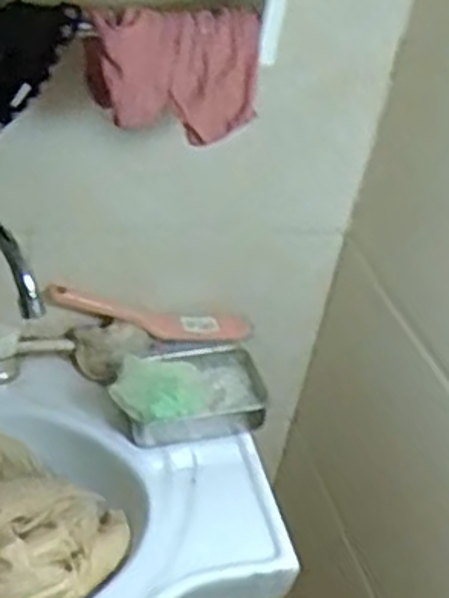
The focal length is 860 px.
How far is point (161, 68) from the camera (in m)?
0.695
